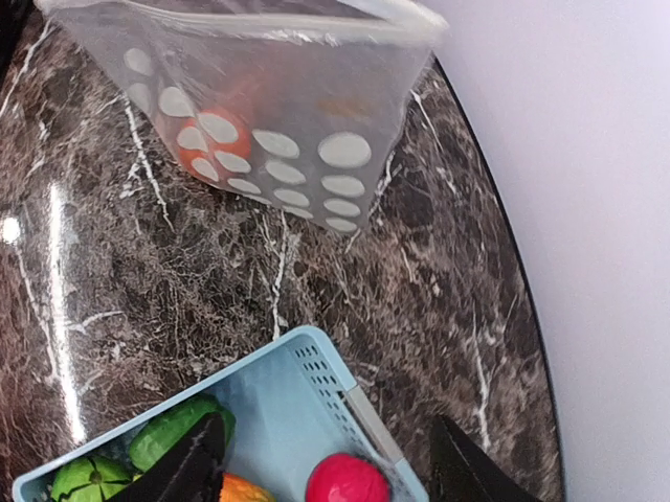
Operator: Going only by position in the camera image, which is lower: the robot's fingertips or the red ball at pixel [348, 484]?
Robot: the red ball at pixel [348, 484]
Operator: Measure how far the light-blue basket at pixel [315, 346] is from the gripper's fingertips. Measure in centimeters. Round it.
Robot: about 19 centimeters
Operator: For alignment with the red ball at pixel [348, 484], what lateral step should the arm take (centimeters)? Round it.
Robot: 2 centimeters to the right
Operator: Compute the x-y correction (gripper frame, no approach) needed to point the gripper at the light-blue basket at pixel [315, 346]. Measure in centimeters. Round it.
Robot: 1 centimeter to the left, 10 centimeters down
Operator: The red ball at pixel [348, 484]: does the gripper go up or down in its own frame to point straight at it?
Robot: down
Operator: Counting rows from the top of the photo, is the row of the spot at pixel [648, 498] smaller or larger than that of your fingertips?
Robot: larger
